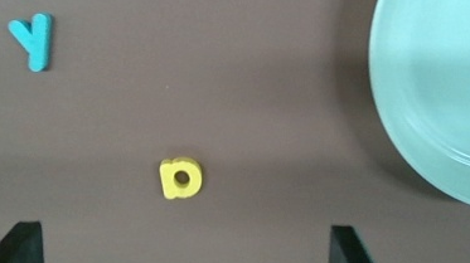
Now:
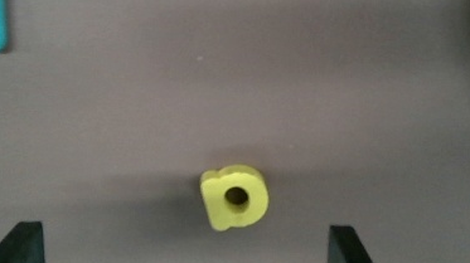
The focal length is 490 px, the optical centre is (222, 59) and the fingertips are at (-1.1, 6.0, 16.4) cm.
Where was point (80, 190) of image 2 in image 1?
[82, 164]
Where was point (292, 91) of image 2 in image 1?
[223, 113]
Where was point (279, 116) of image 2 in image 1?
[213, 128]
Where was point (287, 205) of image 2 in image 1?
[213, 186]
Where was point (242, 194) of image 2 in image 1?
[185, 176]
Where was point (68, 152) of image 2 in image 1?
[78, 138]
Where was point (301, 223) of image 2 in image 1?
[222, 199]
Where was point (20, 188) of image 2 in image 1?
[43, 158]
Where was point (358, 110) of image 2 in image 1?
[264, 129]
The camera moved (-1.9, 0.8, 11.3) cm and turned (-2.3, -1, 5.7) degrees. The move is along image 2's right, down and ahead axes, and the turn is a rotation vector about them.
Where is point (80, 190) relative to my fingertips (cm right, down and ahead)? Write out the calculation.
Match in image 1: (82, 164)
Lens distortion: small
With the camera's turn undone = (82, 164) rotated by (2.3, 1, -5.7) degrees = (102, 156)
Disparity in y = 156 - 190 = -34 px
Pixels from centre = 156 - 59 = 97 px
Depth = (focal length * move down - pixels from centre * move ahead) / disparity = (490 * 0.8 - 97 * 11.3) / (-34) = (392 - 1096.1) / (-34) = -704.1 / (-34) = 20.7 cm
Right of the camera = (x - centre x) * depth / focal length = (80 - 222) * 20.7 / 490 = -6.0 cm
Down from the camera = (y - centre y) * depth / focal length = (190 - 59) * 20.7 / 490 = 5.5 cm
From the fingertips = (right, down, depth) - fingertips = (-6.0, 5.5, 20.7) - (-1.1, 6.0, 16.4) = (-4.9, -0.5, 4.3) cm
Would the fingertips close on that exact spot? no
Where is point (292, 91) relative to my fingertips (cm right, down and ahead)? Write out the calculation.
Match in image 1: (223, 113)
Lens distortion: small
With the camera's turn undone = (223, 113) rotated by (2.3, 1, -5.7) degrees = (236, 92)
Disparity in x = 236 - 292 = -56 px
Pixels from centre = 236 - 222 = 14 px
Depth = (focal length * move right - pixels from centre * move ahead) / disparity = (490 * (-1.9) - 14 * 11.3) / (-56) = (-931 - 158.2) / (-56) = -1089.2 / (-56) = 19.4 cm
Right of the camera = (x - centre x) * depth / focal length = (292 - 222) * 19.4 / 490 = 2.8 cm
Down from the camera = (y - centre y) * depth / focal length = (91 - 59) * 19.4 / 490 = 1.3 cm
From the fingertips = (right, down, depth) - fingertips = (2.8, 1.3, 19.4) - (-1.1, 6.0, 16.4) = (3.9, -4.7, 3.0) cm
Would the fingertips close on that exact spot? no
